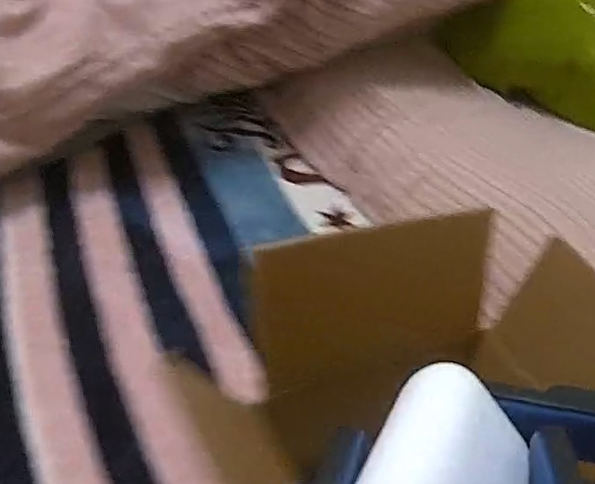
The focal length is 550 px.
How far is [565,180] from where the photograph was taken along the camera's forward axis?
1.506 feet

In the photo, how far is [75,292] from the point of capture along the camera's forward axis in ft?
1.28

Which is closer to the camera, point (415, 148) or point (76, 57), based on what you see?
point (76, 57)

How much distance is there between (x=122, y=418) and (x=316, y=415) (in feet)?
0.47

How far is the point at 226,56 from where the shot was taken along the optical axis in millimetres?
517

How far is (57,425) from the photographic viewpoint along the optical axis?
30.5 cm

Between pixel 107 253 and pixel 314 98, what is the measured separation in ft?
0.90

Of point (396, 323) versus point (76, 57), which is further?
point (76, 57)

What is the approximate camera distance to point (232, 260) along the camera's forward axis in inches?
17.50

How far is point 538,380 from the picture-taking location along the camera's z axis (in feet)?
0.82

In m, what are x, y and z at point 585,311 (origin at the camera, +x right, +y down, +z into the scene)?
(0.135, 0.031, 0.228)

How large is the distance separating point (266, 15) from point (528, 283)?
33.3 cm

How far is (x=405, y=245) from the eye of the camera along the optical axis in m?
0.24

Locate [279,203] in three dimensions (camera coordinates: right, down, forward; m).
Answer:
(-0.017, -0.035, 0.508)

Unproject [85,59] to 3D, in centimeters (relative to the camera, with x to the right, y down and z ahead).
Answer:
(-18.4, -15.0, 41.2)

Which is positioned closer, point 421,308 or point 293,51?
point 421,308

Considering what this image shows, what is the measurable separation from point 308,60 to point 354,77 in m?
0.06

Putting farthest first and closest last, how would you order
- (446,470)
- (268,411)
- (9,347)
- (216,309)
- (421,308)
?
(216,309) > (9,347) > (421,308) > (268,411) > (446,470)

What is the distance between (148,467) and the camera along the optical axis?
297mm

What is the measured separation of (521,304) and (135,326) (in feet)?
0.86

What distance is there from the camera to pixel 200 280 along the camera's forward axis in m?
0.42

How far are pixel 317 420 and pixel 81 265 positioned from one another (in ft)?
0.82

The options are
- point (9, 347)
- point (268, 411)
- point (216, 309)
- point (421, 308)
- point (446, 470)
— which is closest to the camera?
point (446, 470)
